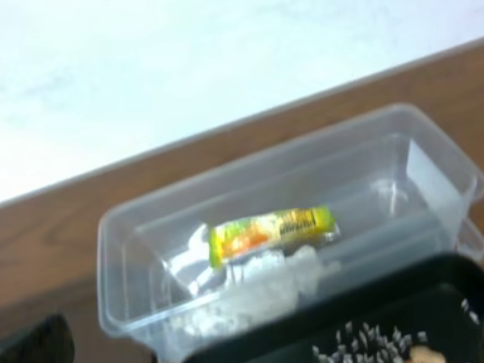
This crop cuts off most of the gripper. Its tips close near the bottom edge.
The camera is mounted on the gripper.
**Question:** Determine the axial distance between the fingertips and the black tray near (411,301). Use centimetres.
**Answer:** Estimated 23.0 centimetres.

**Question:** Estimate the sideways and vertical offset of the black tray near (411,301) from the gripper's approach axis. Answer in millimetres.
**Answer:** You'd move 129 millimetres right and 167 millimetres down.

